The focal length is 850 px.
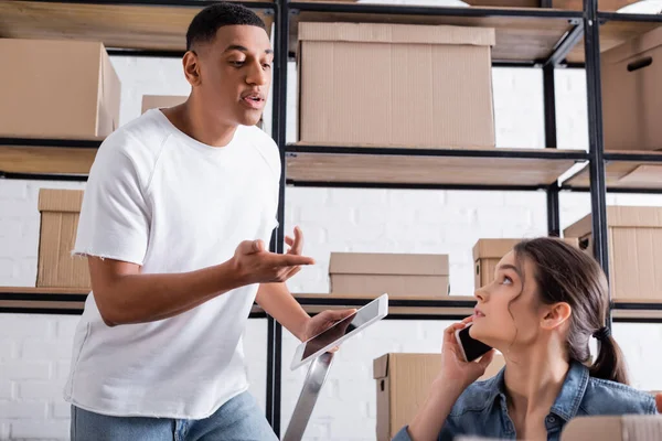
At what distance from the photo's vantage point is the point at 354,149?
7.80 feet

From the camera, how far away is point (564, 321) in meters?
1.70

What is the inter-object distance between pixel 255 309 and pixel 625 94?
1.31m

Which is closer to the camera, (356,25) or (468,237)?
(356,25)

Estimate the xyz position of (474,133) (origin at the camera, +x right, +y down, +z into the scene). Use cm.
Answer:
(41, -25, 242)

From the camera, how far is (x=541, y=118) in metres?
3.29

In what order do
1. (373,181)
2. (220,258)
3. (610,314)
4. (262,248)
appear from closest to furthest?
(262,248)
(220,258)
(610,314)
(373,181)

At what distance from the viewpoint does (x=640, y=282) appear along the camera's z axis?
245 centimetres

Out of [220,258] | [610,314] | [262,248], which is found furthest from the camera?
[610,314]

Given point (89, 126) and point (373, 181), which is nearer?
point (89, 126)

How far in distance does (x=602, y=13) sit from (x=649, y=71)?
9.0 inches

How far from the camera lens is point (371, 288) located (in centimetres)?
242

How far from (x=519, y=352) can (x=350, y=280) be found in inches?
31.7

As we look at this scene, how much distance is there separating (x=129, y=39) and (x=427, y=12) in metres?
0.96

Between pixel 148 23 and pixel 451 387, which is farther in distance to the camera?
pixel 148 23

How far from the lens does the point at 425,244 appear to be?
3150 mm

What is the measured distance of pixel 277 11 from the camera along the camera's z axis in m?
2.44

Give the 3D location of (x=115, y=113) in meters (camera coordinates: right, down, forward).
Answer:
(-0.66, -0.33, 2.59)

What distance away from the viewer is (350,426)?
3045 mm

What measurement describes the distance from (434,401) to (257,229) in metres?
0.50

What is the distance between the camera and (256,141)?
1833 millimetres

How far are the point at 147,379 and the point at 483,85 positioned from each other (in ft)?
4.50

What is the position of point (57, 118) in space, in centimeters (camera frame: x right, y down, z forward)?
(-76, -28, 235)
